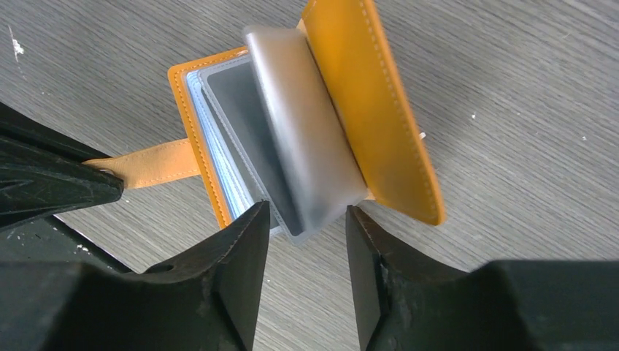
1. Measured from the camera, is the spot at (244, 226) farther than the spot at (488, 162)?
no
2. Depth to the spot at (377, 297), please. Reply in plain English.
In this image, the depth of the spot at (377, 297) is roughly 3.1 inches.
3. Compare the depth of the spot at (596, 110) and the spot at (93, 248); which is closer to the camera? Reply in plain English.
From the camera's viewpoint, the closer of the spot at (596, 110) and the spot at (93, 248) is the spot at (596, 110).
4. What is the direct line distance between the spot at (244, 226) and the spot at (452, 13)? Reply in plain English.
In the real scene, the spot at (244, 226) and the spot at (452, 13) are separated by 6.0 inches, point to point.
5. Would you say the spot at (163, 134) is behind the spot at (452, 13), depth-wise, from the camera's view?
yes
